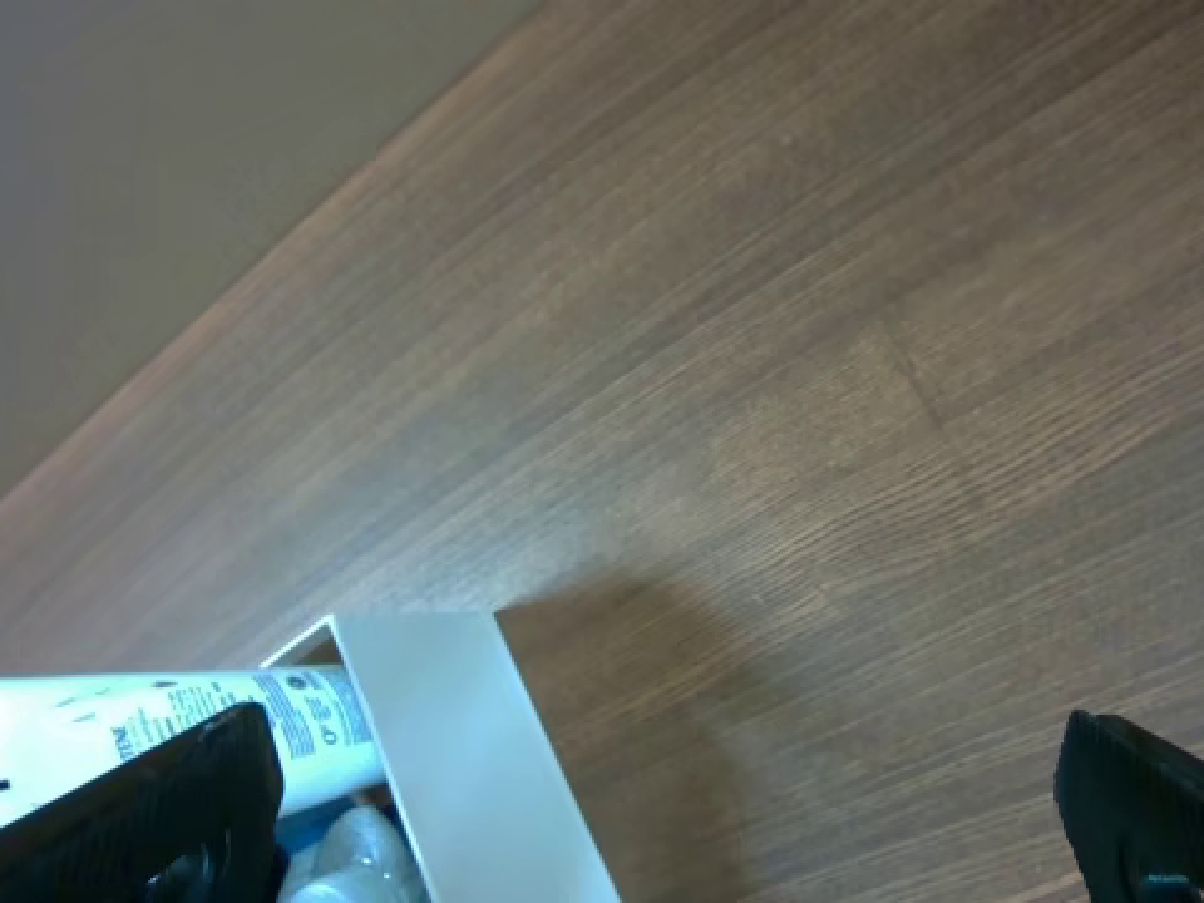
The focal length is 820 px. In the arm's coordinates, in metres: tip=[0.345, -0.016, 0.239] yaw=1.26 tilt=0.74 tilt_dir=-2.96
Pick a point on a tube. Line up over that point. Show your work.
Tube: pixel (36, 731)
Going straight down, the gripper lands at: (943, 661)
Error right in the image ≈ -0.240 m
Error up in the image ≈ -0.020 m
Image right, in the arm's axes = (cos(yaw), sin(yaw)) = (cos(1.26), sin(1.26)) = (0.306, 0.952)
Image up, in the arm's axes = (-sin(yaw), cos(yaw)) = (-0.952, 0.306)
Move = error right × image right + error up × image up = -0.240 × (0.306, 0.952) + (-0.020) × (-0.952, 0.306) = (-0.054, -0.235) m
Target = tip + move = (0.345, -0.016) + (-0.054, -0.235) = (0.291, -0.251) m
Distance to move = √((-0.054)² + (-0.235)²) = 0.241 m
Lined up already (within 0.02 m)? 0.241 ≥ 0.02, so no
